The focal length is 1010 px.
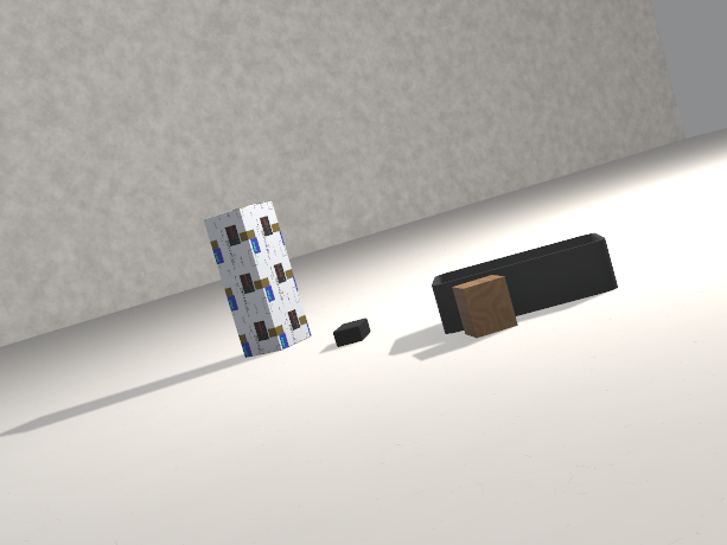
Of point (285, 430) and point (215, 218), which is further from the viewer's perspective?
point (215, 218)

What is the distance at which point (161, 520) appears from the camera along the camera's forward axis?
638 mm

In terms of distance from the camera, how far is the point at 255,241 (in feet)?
4.435

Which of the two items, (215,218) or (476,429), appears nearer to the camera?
(476,429)

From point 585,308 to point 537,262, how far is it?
3.53 inches

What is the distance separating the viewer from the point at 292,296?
139.3 cm

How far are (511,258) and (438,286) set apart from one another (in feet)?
0.455

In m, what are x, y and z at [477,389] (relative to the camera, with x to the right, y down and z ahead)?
(0.085, 0.088, 0.756)

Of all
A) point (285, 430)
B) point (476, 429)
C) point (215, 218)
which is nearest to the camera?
point (476, 429)

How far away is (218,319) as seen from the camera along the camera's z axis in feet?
7.433

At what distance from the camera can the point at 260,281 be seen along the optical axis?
1344 mm

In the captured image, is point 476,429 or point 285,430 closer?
point 476,429

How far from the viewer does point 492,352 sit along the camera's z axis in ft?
2.916

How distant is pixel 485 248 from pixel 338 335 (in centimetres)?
94.5

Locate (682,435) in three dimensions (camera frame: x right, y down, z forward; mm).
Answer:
(161, 82, 505)

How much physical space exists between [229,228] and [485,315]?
18.89 inches

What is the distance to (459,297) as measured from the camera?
1.013m

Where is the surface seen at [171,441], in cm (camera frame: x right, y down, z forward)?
(-17.2, 15.1, 90.9)

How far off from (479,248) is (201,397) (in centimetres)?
112.8

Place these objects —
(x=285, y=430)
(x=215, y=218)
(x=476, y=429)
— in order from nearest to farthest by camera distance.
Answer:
1. (x=476, y=429)
2. (x=285, y=430)
3. (x=215, y=218)

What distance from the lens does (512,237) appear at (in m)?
2.188

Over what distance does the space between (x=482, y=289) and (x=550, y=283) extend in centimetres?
10.0

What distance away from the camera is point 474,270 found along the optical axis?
1170 mm
